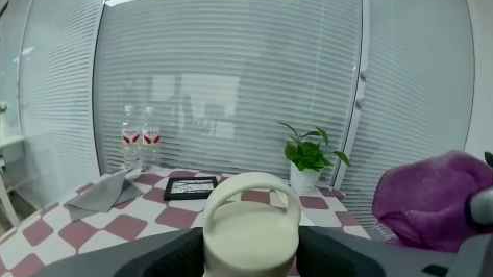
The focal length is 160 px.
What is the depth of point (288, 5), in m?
0.441
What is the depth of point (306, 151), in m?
0.474
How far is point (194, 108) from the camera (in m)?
0.546
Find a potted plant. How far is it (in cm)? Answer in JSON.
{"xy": [305, 154], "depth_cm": 47.3}
